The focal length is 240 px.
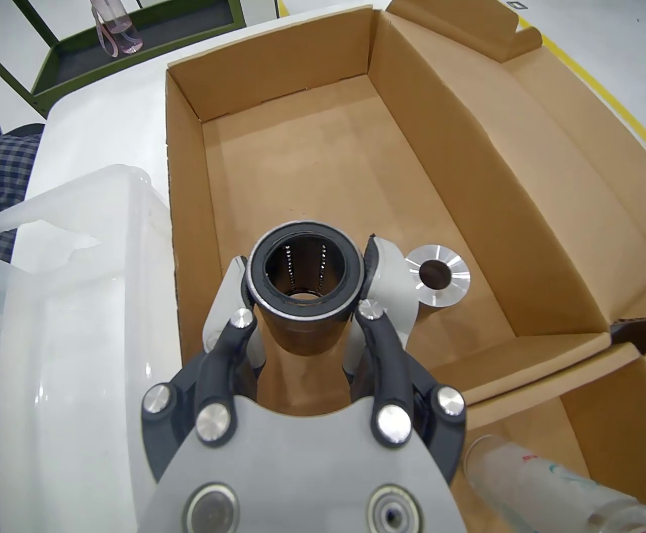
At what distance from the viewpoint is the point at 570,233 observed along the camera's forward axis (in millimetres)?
125

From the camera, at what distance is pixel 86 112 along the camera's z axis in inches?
12.62

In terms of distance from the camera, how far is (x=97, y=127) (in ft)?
1.001

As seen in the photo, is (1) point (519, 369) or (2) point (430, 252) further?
(2) point (430, 252)

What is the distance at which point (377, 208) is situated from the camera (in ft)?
0.698

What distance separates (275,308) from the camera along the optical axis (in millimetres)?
96

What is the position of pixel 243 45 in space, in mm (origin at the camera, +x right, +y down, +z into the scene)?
(-67, -200, 218)

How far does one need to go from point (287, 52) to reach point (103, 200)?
220 millimetres

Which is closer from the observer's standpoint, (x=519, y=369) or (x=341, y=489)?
(x=341, y=489)

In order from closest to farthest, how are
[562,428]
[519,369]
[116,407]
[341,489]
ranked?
[341,489] < [519,369] < [562,428] < [116,407]

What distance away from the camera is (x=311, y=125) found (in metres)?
0.254

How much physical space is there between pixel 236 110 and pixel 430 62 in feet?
0.671

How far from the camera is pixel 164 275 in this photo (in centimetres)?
12.7

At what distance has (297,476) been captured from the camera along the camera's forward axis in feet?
0.160

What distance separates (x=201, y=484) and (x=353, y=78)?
1.142ft

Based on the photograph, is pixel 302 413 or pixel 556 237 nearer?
pixel 556 237

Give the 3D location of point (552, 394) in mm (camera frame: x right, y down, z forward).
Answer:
(107, 62, 98)

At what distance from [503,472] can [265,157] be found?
0.971ft

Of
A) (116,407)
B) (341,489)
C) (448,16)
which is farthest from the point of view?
(448,16)

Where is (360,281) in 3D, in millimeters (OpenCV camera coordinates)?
(19, 11, 102)

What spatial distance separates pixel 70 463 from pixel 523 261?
1.205ft

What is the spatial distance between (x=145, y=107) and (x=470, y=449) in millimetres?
486

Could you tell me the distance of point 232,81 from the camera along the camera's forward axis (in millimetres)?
243
